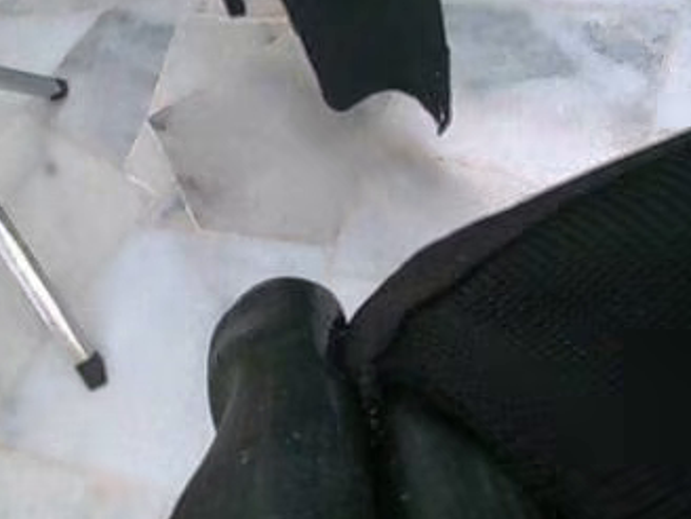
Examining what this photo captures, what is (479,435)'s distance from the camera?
66mm

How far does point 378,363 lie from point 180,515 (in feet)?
0.068

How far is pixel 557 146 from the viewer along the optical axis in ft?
2.757

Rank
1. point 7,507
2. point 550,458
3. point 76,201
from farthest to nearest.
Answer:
point 76,201 > point 7,507 > point 550,458

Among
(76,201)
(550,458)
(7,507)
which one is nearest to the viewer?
(550,458)

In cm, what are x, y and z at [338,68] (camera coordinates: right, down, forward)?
(-0.7, -18.0, 80.8)

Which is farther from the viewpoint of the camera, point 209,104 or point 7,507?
point 209,104

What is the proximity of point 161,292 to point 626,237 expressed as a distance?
846 millimetres

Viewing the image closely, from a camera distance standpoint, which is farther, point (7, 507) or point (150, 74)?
point (150, 74)

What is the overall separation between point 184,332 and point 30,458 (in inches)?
8.12

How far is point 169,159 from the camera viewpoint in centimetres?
97.1

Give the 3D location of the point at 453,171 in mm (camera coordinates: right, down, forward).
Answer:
(108, -87, 857)

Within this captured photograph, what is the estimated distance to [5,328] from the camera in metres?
0.931

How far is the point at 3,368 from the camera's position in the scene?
905mm

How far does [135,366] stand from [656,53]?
0.608 metres

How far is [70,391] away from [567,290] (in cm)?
86.1

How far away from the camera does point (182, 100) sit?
1009mm

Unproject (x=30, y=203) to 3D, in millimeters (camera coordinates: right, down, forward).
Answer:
(-384, -68, 1009)

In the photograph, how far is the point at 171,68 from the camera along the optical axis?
1039 mm

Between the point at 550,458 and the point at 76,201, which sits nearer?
the point at 550,458

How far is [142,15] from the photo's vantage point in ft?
3.619

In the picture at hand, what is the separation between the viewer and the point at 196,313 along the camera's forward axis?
86.2 cm

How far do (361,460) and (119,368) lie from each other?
32.85 inches
